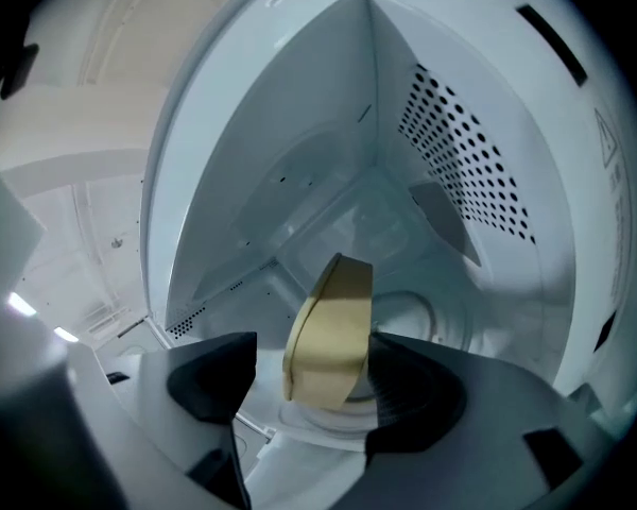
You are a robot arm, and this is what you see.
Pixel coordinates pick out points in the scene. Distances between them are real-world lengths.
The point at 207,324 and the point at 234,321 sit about 4.5 centimeters from each other.
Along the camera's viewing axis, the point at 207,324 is 19.1 centimeters out.
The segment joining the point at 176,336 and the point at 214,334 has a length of 5.4 centimeters.
